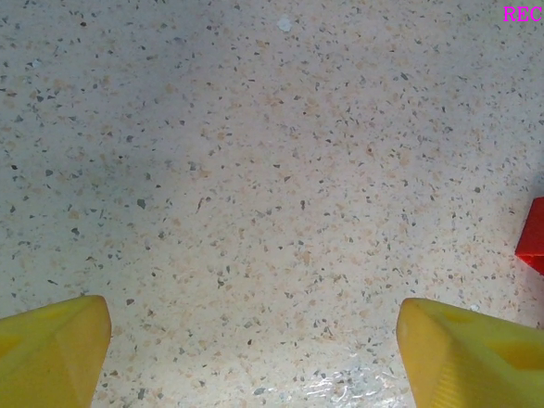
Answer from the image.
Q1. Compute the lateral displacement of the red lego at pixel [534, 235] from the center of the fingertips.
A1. 0.150 m right

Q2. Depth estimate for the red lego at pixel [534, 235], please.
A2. 0.191 m

